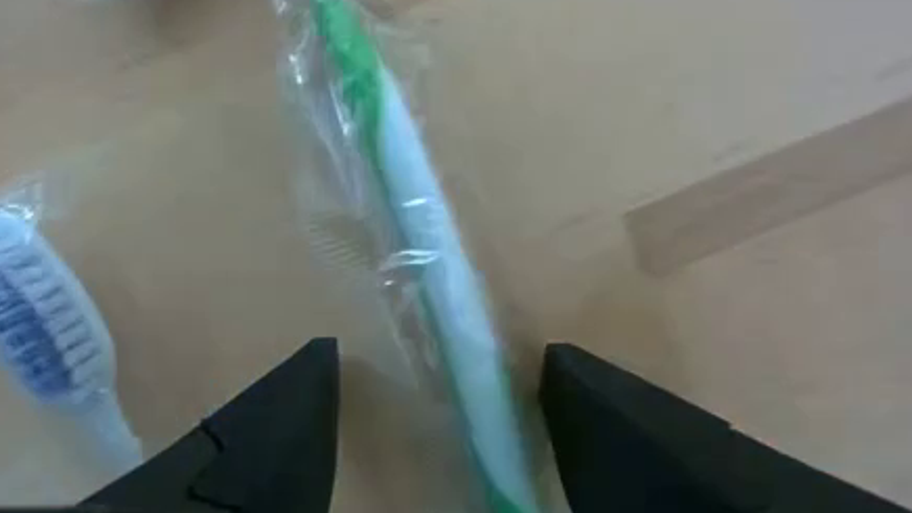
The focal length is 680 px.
<question>Which way, left or right in the camera view, would the green-and-white wrapped toothbrush seen at <408, 206> need to slide to close the horizontal gap with the blue-bristled toothbrush seen at <24, 296>?</question>
<answer>left</answer>
<question>Suppose the frame were flipped horizontally; would the green-and-white wrapped toothbrush seen at <408, 206> then be leftward of the blue-bristled toothbrush seen at <24, 296>?</question>
<answer>yes</answer>
